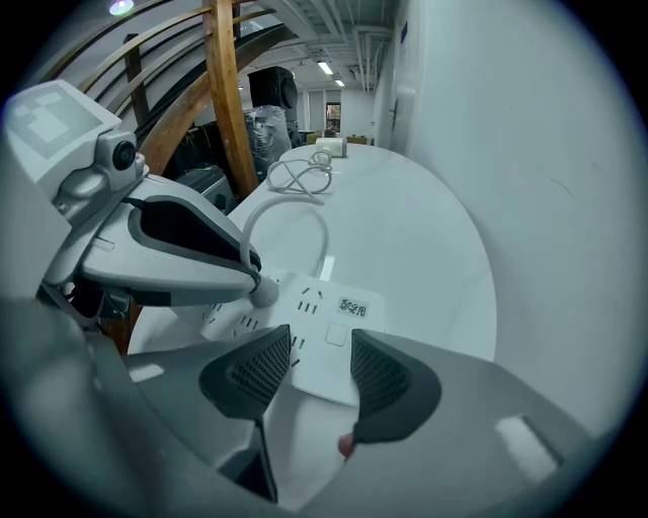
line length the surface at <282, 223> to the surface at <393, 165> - 467 mm.
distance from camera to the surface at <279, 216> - 269 mm.
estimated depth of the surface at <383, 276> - 179 mm.
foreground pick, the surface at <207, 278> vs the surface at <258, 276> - The surface at <207, 278>.
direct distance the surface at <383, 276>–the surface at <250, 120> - 1680 mm.
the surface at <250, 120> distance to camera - 1045 mm.
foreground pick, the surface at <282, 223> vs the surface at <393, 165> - The surface at <282, 223>.
